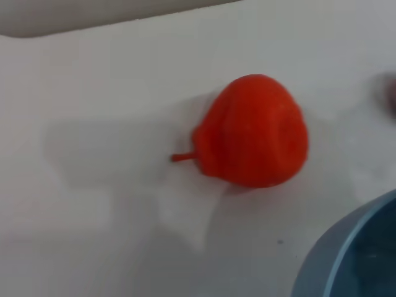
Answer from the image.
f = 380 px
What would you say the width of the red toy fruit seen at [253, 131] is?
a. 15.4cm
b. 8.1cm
b
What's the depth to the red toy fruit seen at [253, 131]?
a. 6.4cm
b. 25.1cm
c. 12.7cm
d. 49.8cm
b
